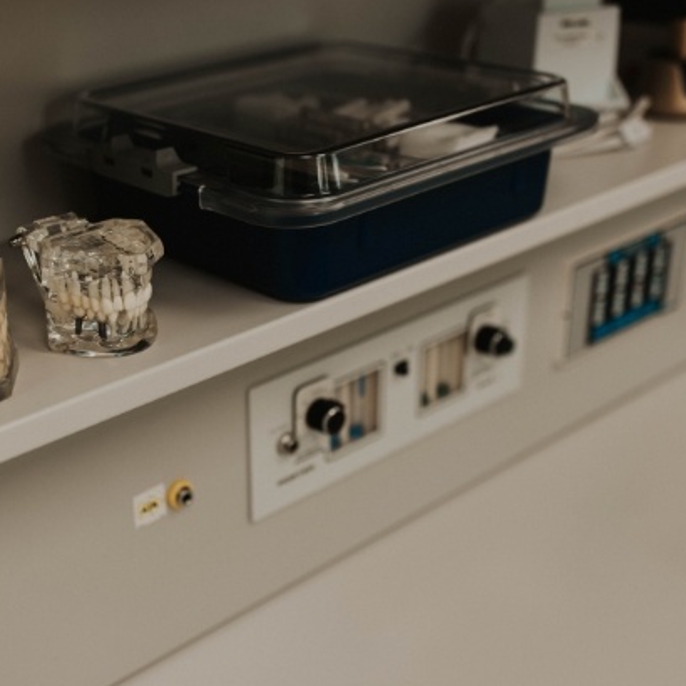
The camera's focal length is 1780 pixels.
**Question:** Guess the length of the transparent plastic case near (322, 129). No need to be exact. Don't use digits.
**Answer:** thirty-three centimetres

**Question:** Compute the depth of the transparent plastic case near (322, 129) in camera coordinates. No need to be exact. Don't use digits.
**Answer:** one hundred fourteen centimetres

